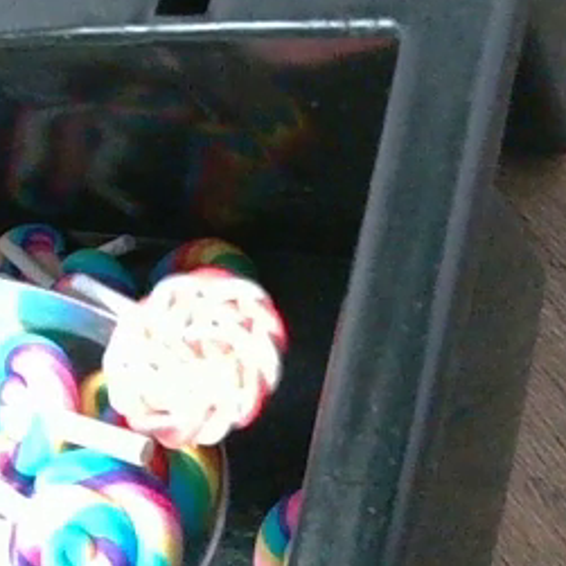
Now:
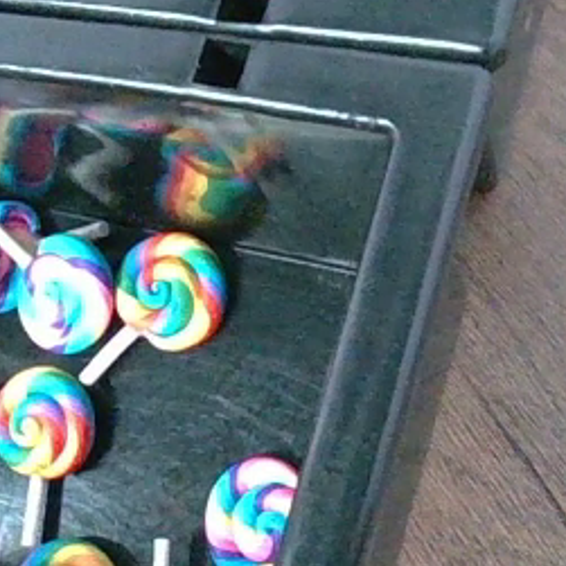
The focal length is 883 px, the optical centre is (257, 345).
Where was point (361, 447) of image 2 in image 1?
[379, 451]
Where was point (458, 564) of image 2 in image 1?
out of view
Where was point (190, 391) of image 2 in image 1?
hidden
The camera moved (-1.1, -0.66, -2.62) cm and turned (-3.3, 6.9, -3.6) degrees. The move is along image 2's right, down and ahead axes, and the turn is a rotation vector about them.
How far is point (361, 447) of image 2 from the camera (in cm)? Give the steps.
Match in image 1: (379, 451)
Lens distortion: small
Without the rotation = (379, 451) rotated by (3.3, -6.9, 3.6) degrees = (266, 403)
Parallax in x = 266 - 361 = -95 px
Pixels from centre = 266 - 257 = 9 px
Depth = (focal length · move right - pixels from centre · move ahead) / parallax = (883 · (-1.1) - 9 · (-2.62)) / (-95) = (-971.3 - (-23.58)) / (-95) = -947.72 / (-95) = 10.0 cm
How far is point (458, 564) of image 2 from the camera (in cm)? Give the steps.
Match in image 1: out of view, so can't triangulate
Depth by eye ≈ 16.8 cm
